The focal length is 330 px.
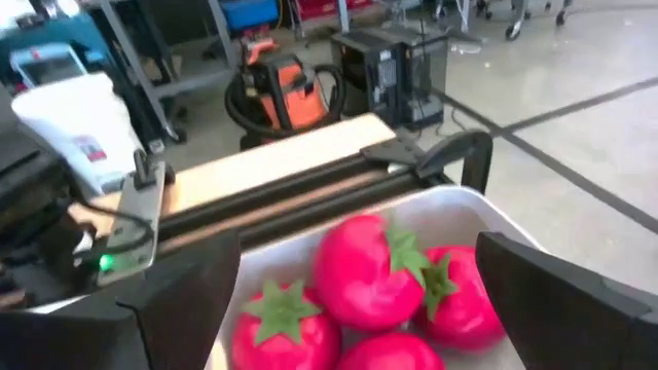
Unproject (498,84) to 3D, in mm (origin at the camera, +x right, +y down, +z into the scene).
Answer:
(1196, -733, 2380)

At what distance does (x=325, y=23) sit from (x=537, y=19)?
213.1 centimetres

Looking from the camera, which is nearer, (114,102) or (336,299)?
(336,299)

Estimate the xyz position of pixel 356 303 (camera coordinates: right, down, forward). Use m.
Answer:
(0.014, 0.065, 0.187)

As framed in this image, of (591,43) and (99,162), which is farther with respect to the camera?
(591,43)

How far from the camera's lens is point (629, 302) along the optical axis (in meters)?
0.065

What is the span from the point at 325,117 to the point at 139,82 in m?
1.259

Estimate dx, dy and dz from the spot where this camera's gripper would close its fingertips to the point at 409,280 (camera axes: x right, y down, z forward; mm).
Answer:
(34, 35, 81)

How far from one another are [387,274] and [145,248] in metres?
0.245

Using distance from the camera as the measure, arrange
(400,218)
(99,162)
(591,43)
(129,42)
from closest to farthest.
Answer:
(400,218)
(99,162)
(129,42)
(591,43)

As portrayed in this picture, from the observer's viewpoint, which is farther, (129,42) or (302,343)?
(129,42)

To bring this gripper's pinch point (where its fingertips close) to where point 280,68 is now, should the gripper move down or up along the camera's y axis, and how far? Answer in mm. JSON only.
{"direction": "up", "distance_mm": 610}

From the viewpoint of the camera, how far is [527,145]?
1.784 m

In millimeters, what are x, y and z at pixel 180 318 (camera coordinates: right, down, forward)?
(-33, 28, 71)

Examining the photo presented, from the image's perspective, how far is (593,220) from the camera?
4.382 feet

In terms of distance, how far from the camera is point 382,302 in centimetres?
18.6

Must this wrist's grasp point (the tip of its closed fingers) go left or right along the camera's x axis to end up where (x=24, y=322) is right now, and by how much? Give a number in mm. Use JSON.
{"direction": "left", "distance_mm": 46}

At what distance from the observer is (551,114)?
1978 millimetres

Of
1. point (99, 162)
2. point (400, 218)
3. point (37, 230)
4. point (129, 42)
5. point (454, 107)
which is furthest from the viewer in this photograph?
point (454, 107)

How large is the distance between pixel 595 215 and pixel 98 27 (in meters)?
2.687

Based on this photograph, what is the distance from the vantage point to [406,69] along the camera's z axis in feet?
6.050

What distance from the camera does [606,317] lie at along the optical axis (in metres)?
0.064

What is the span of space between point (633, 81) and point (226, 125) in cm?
272.0

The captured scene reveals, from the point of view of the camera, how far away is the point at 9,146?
24.3 cm

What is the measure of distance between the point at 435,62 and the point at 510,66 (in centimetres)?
111.4

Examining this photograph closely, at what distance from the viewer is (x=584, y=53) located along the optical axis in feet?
8.380

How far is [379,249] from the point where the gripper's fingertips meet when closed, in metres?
0.088
